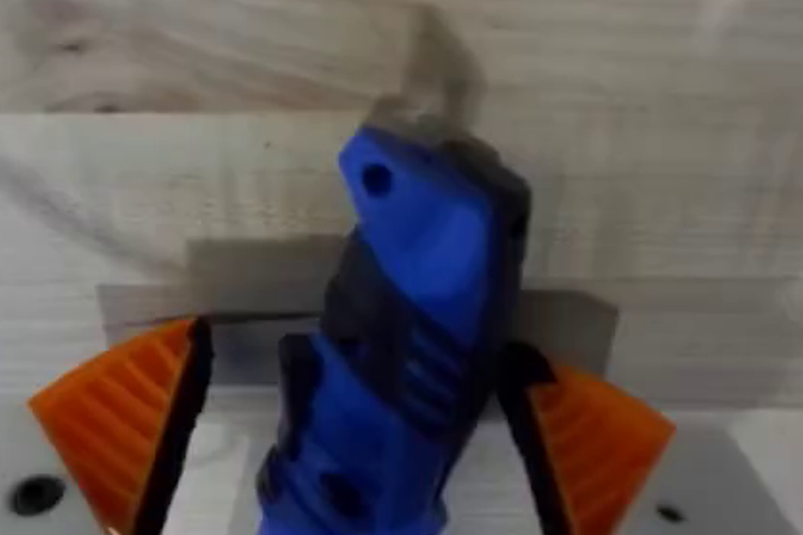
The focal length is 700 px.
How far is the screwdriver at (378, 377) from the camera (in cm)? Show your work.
Actual size ≈ 5.4 cm
Opposite edges: (278, 346), (481, 410)
Apparent size = √((481 − 278)² + (410 − 346)²) = 213 px
Distance = focal length × actual size / apparent size = 700 × 5.4 / 213 = 17.7 cm
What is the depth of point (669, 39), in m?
0.156
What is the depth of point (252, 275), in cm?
19.1
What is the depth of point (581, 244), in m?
0.183
